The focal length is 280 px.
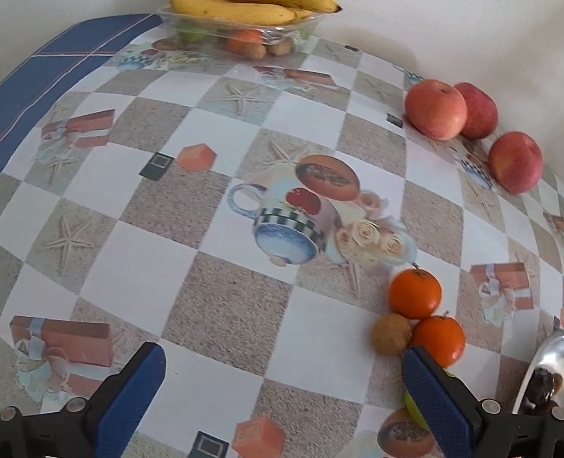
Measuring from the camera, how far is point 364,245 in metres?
0.205

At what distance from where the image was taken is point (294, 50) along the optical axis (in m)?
0.327

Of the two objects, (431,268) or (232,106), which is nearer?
(431,268)

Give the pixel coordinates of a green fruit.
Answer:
[413, 405]

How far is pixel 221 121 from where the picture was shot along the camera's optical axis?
23.9cm

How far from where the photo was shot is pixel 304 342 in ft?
0.545

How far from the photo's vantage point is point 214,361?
0.152 metres

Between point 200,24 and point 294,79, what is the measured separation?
0.447 feet

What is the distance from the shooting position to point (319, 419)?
144mm

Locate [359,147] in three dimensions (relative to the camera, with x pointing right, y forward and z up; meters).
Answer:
(0.070, 0.246, 0.075)

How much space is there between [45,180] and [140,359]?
214 mm

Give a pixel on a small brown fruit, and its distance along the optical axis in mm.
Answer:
[392,334], 156 mm

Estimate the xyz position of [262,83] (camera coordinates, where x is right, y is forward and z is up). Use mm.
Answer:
(-21, 274, 155)

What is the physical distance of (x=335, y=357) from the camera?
16.4 cm

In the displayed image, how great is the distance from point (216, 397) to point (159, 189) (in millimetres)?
151

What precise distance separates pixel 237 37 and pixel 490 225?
1.128 feet

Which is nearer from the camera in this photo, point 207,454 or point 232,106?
point 207,454

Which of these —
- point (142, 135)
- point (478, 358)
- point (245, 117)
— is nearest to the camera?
point (478, 358)

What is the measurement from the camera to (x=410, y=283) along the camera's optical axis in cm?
16.8

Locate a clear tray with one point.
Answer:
(304, 27)
